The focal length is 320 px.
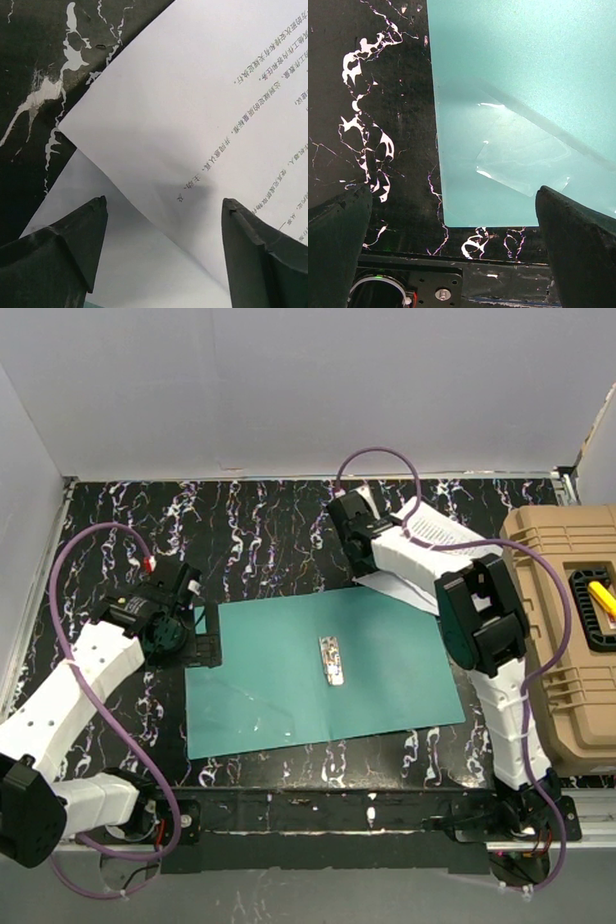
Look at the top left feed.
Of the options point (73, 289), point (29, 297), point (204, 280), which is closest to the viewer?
point (29, 297)

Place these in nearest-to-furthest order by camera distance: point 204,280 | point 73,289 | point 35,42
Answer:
point 73,289 → point 35,42 → point 204,280

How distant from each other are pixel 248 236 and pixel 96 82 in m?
0.09

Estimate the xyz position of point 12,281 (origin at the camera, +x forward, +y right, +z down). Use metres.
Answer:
(0.064, -0.028, 0.025)

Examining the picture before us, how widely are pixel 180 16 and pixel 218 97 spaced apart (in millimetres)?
42

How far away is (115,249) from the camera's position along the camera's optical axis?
16.0 cm

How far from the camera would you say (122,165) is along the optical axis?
0.15 meters

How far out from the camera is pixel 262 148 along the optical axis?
178 millimetres

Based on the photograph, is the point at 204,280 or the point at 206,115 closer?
the point at 206,115

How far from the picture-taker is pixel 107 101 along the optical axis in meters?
0.14

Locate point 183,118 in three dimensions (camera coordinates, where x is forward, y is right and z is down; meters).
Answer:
(0.158, 0.015, -0.018)

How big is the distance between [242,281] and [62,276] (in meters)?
0.06

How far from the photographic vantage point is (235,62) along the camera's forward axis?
0.16 metres

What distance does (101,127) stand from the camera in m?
0.15

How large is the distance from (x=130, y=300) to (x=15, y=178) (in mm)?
86

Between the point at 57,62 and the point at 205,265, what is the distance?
13.0 centimetres

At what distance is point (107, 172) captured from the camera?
15.2 centimetres

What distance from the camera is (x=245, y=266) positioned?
0.09 m

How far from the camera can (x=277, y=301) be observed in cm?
6.5

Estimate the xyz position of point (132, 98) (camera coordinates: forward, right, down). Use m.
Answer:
(0.148, -0.010, -0.025)

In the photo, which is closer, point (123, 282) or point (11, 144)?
point (11, 144)

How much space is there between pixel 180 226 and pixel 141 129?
0.06 metres
